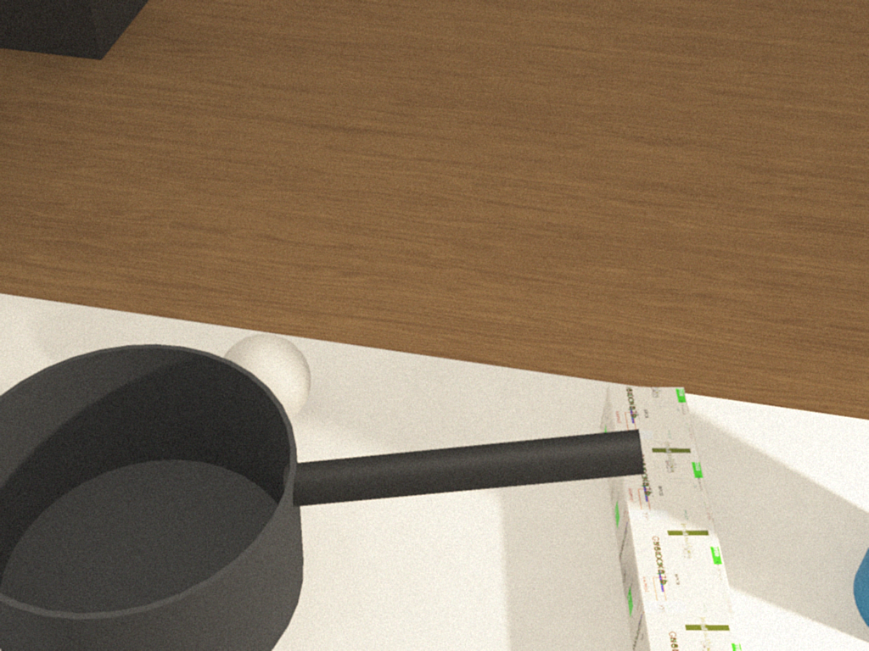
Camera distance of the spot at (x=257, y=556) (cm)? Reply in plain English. The spot at (x=257, y=556) sits about 51.5 cm away.
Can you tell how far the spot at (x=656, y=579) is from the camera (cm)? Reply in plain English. Roughly 56.7 cm.
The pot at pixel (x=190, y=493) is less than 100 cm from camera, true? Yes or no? yes
